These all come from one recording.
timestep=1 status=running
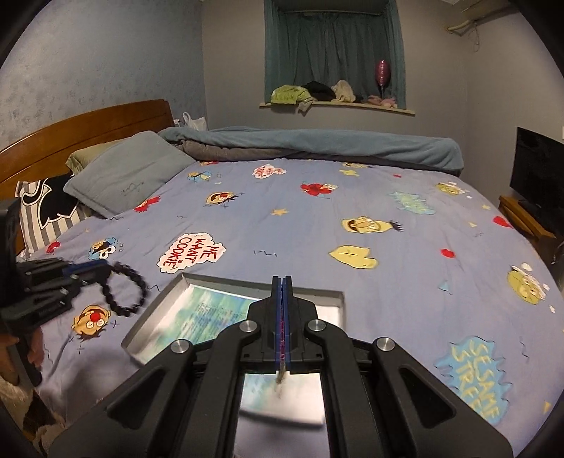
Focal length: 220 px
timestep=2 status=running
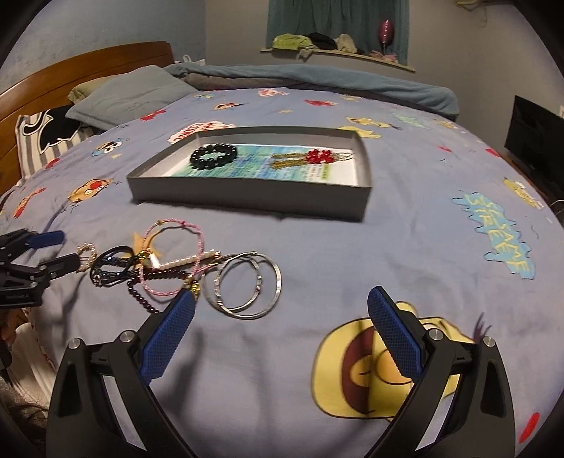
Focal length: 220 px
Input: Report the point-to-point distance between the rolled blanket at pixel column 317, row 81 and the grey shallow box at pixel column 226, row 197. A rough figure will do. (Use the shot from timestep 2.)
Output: 111 cm
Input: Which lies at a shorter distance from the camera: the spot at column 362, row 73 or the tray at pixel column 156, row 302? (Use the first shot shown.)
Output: the tray at pixel column 156, row 302
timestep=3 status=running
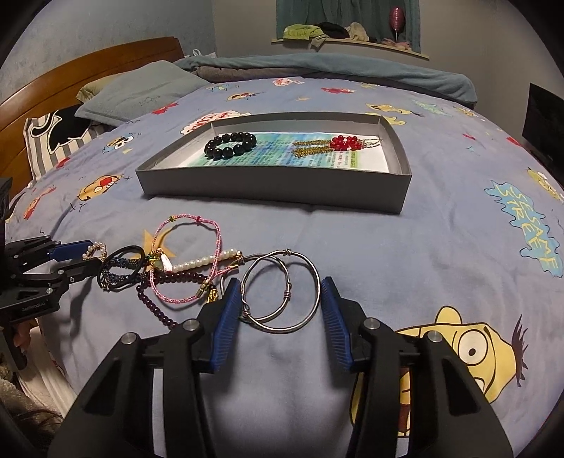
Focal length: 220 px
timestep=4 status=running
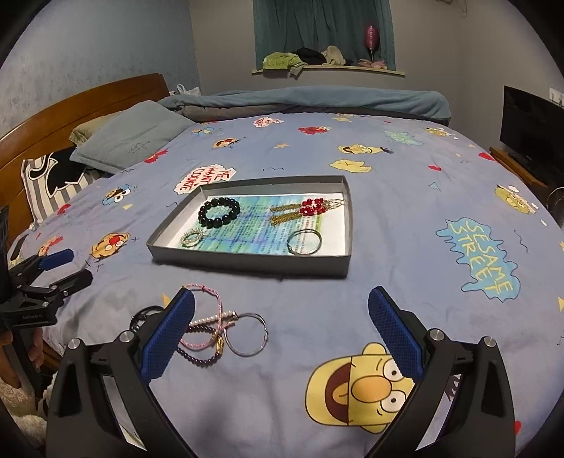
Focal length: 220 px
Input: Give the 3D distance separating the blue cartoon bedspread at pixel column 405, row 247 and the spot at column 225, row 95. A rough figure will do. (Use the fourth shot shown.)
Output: 136 cm
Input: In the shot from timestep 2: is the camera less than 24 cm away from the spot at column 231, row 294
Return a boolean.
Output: true
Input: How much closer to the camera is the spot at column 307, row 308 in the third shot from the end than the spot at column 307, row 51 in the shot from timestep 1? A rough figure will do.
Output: 187 cm
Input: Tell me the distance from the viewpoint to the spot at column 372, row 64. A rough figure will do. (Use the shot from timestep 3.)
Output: 81 cm
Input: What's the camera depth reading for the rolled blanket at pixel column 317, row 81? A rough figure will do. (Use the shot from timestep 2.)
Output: 96 cm
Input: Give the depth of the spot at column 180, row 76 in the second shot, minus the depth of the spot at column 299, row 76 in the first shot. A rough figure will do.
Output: -112 cm
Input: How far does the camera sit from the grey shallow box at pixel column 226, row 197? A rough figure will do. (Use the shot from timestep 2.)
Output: 21 cm
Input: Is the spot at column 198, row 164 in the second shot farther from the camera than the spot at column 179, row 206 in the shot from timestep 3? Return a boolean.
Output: true
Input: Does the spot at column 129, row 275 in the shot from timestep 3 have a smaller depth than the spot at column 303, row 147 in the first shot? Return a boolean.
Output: true
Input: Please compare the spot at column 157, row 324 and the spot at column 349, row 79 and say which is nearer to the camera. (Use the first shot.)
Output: the spot at column 157, row 324
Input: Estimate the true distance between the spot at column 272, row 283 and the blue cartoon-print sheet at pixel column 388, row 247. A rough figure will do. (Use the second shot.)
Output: 10 cm
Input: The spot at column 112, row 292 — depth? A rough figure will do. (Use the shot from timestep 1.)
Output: 36 cm
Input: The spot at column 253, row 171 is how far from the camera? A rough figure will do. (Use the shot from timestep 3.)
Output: 17 cm
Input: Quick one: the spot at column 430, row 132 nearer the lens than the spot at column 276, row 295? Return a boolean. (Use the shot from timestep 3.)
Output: false
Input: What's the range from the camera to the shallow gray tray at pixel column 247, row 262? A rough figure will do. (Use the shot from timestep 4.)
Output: 25 cm
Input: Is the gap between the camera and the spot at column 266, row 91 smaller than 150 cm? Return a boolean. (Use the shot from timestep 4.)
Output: true
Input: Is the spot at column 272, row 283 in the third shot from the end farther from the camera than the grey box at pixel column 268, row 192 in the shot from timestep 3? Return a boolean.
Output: false
